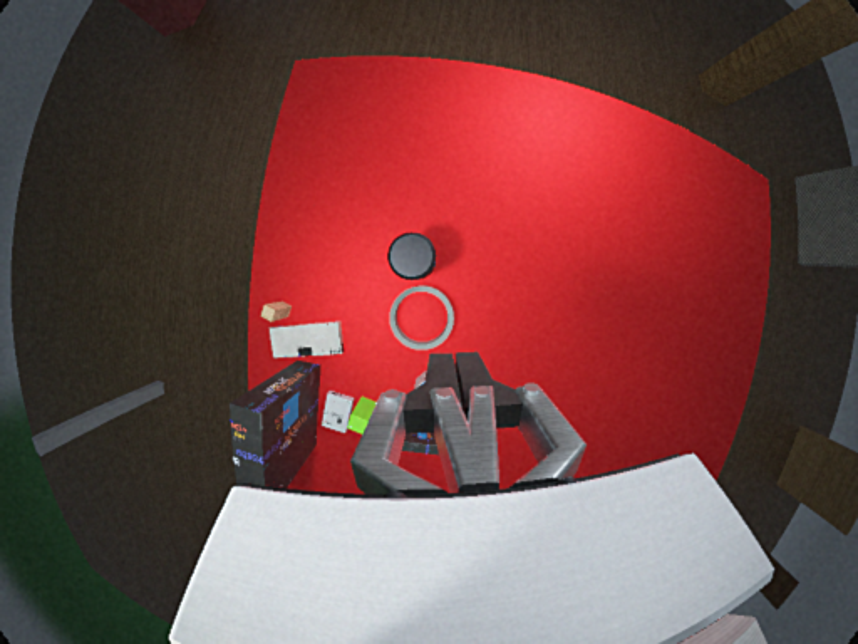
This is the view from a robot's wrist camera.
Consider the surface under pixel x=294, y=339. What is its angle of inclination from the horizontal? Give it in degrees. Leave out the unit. 0
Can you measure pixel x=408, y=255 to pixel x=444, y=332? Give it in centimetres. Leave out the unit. 16
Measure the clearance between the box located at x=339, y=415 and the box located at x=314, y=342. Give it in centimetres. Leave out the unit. 6
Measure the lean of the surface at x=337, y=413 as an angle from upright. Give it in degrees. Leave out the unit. 90
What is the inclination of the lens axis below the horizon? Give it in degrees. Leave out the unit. 82
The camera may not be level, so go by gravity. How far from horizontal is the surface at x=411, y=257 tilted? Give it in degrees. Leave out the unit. 0
